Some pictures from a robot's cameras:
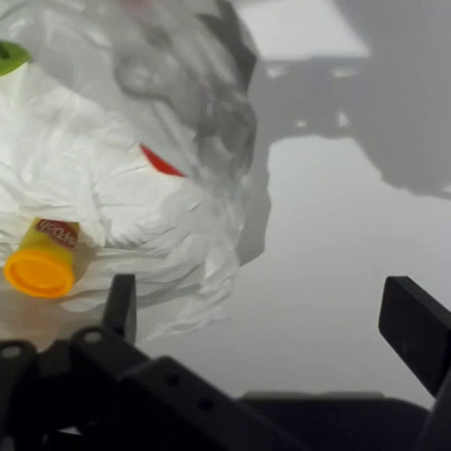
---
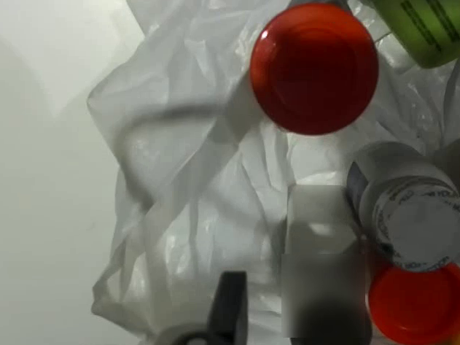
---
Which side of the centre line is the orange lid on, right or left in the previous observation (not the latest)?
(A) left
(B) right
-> A
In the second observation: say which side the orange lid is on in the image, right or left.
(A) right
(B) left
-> A
